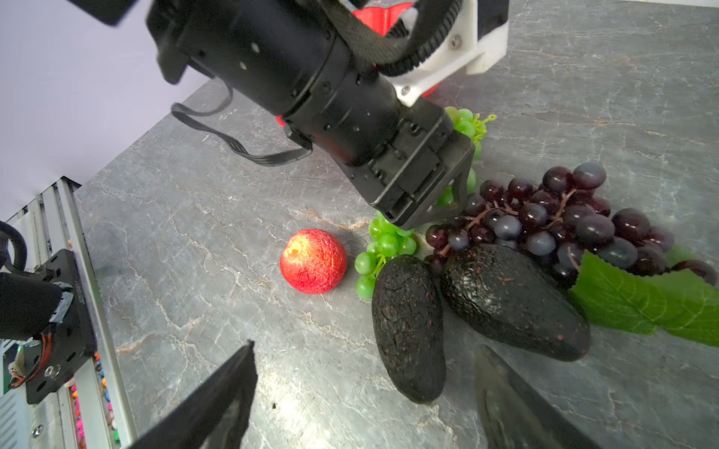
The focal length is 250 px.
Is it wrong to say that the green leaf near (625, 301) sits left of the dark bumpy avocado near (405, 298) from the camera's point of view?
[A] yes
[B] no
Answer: [A]
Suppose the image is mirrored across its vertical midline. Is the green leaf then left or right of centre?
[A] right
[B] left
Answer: [B]
